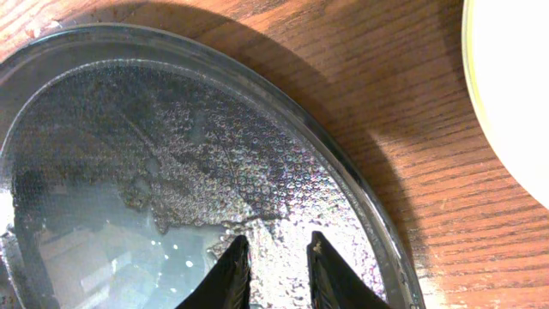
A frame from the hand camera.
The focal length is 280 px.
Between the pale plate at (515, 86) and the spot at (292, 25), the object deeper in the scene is the spot at (292, 25).
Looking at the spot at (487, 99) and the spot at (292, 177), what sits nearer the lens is the spot at (487, 99).
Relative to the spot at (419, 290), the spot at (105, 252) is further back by 7 centimeters.
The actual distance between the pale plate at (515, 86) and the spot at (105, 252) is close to 26 centimeters.
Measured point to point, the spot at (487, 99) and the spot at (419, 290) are 10 centimeters apart.
